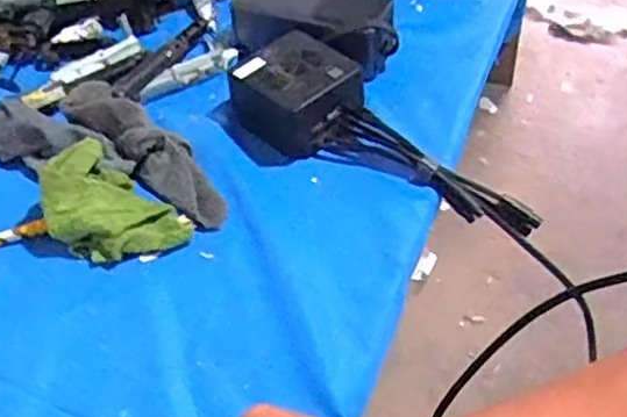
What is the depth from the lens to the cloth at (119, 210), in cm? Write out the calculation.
Edge pixels: (54, 156), (163, 254)
Real span across the view ≈ 10.1 cm
Apparent span = √((163 - 54)² + (254 - 156)²) = 147 px
Focal length ≈ 760 px
Distance from the camera = focal length · real span / apparent span = 760 · 10.1 / 147 = 52.2 cm
